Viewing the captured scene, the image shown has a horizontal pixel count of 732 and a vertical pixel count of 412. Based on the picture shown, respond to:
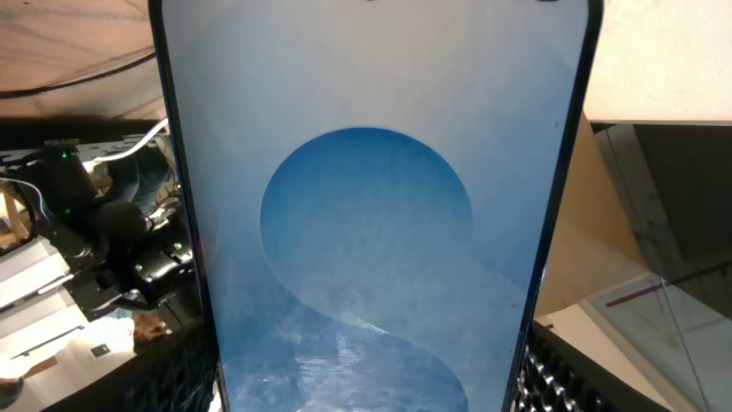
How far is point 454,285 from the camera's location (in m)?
0.081

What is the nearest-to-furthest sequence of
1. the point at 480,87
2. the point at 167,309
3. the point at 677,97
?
the point at 480,87 < the point at 167,309 < the point at 677,97

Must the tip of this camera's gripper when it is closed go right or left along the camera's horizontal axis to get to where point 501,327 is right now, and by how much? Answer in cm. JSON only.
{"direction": "right", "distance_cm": 3.1}

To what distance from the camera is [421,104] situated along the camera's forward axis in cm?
6.8

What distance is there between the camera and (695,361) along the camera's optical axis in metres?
1.223

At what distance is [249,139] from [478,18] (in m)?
0.046

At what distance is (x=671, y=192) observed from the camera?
0.845 metres

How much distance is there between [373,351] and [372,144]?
0.163 ft

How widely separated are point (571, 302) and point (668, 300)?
60.2 cm

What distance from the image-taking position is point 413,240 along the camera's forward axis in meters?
0.078

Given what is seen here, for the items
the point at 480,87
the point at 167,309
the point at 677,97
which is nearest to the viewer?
the point at 480,87

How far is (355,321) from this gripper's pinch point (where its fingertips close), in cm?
1.2

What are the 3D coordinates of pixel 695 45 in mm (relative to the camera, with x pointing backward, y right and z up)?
(-486, 432, 213)

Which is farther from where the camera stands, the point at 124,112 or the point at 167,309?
the point at 124,112

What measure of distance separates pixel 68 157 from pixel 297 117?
1.574 feet

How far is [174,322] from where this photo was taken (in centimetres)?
40.7

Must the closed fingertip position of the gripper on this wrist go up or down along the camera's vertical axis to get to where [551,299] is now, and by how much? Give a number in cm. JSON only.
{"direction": "down", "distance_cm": 20.2}

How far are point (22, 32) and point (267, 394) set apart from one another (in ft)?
1.040

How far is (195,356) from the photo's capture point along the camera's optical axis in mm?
81

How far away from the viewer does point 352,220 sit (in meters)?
0.077

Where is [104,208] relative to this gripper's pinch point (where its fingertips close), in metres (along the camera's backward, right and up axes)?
(-0.314, -0.292, 0.031)

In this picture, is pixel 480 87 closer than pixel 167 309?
Yes

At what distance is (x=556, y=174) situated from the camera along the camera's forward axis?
72 mm

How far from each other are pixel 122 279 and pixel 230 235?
0.407m

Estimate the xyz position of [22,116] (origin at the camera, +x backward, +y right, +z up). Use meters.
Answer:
(-0.368, -0.347, 0.090)

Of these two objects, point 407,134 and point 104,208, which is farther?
point 104,208

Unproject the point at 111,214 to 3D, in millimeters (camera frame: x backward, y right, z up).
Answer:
(-405, -283, -9)
